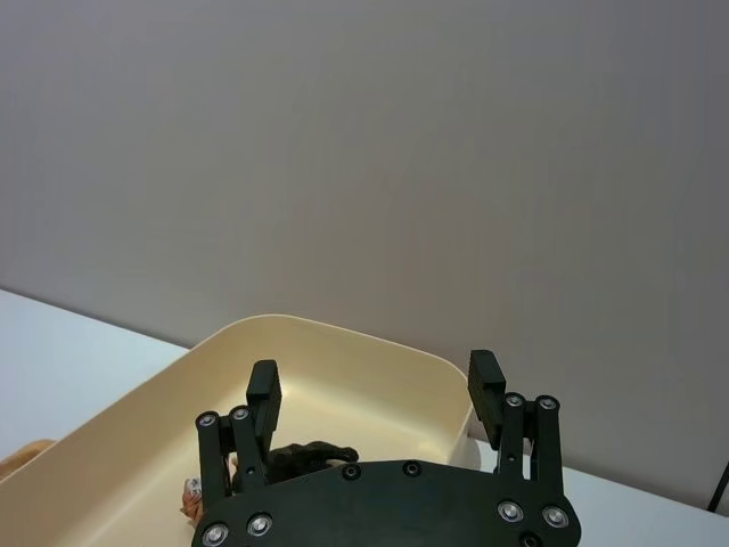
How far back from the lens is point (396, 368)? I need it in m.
The depth is 0.389 metres.
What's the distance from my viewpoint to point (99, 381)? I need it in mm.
Somewhere near 500 millimetres.
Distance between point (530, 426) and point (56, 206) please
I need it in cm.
That's roughly 59.1 centimetres.
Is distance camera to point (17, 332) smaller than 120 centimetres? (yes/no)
Yes
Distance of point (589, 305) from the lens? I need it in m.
0.294 metres, roughly.
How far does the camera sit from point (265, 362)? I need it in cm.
Close to 17.1 centimetres.
